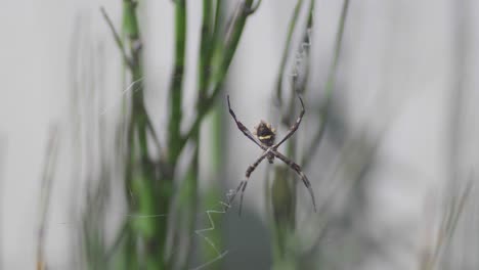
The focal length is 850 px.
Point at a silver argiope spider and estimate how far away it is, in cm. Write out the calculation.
Location: (269, 150)
Endpoints: (228, 95), (314, 211)
Span in the image = sqrt((314 - 228)^2 + (211 - 95)^2) = 144 px
Actual span: about 4.4 cm
Distance = focal length * actual span / span in the image = 850 * 4.4 / 144 = 26.0 cm
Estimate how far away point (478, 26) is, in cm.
34.7
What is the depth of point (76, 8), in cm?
33.9
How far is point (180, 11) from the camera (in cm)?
23.6
